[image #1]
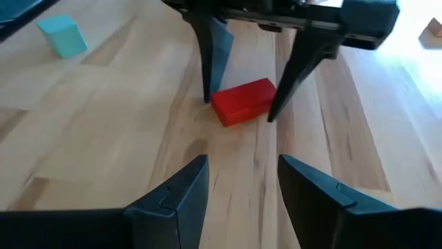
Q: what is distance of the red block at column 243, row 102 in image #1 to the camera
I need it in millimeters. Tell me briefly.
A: Roughly 201 mm.
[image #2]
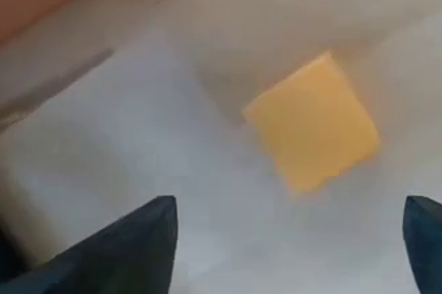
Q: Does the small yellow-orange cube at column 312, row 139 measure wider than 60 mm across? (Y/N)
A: N
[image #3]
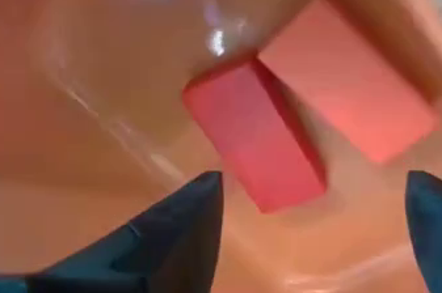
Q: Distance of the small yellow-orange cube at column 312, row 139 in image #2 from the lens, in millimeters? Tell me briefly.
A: Maybe 127 mm.
